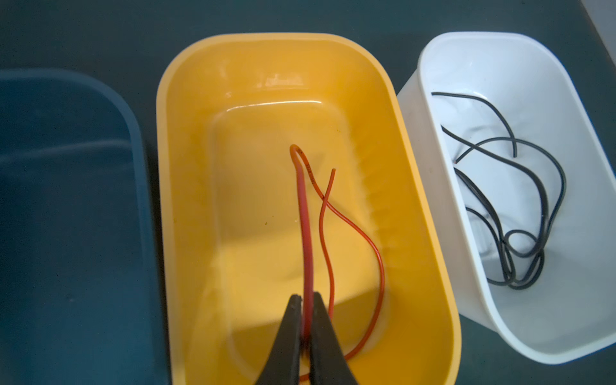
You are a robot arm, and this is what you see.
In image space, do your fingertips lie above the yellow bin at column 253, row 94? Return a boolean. False.
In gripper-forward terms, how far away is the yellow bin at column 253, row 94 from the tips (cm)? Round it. About 15 cm, forward only.
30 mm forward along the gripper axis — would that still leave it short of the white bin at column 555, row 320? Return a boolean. true
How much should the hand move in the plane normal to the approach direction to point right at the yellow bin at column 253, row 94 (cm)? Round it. The gripper should go 4 cm to the left and 7 cm up.
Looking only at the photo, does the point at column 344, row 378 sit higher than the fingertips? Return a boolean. False.
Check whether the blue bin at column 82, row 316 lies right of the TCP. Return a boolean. false
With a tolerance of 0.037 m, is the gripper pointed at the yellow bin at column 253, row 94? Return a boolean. false
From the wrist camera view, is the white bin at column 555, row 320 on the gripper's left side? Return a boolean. false
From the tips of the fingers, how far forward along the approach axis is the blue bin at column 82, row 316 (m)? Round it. About 0.04 m.
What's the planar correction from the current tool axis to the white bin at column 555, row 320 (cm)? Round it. In the end effector's frame, pointing the fingers straight at the white bin at column 555, row 320 calls for a shift of 21 cm to the right and 8 cm down.
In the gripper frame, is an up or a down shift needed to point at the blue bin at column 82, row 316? In the end effector's frame, the vertical direction toward the blue bin at column 82, row 316 is down.
